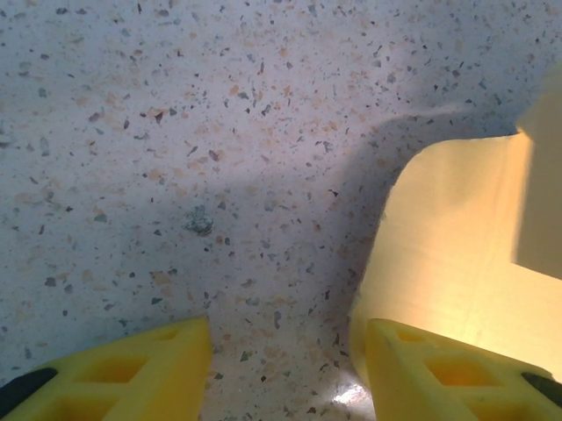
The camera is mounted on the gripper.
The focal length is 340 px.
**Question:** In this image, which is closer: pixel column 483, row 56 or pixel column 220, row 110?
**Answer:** Pixel column 220, row 110

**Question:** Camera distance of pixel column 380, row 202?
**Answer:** 115 mm

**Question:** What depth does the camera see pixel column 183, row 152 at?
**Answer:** 99 mm

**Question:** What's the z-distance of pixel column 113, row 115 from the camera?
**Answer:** 95 mm

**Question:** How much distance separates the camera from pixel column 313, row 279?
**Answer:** 106 mm

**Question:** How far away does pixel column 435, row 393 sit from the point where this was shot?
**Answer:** 57 mm

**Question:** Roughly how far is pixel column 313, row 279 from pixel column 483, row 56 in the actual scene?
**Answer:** 111 mm

